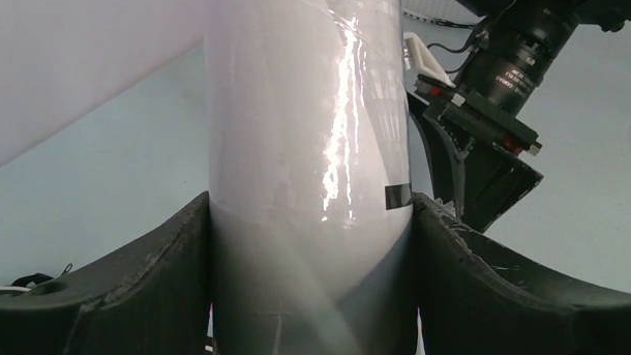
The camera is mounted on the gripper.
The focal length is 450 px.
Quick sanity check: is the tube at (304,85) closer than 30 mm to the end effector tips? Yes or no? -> No.
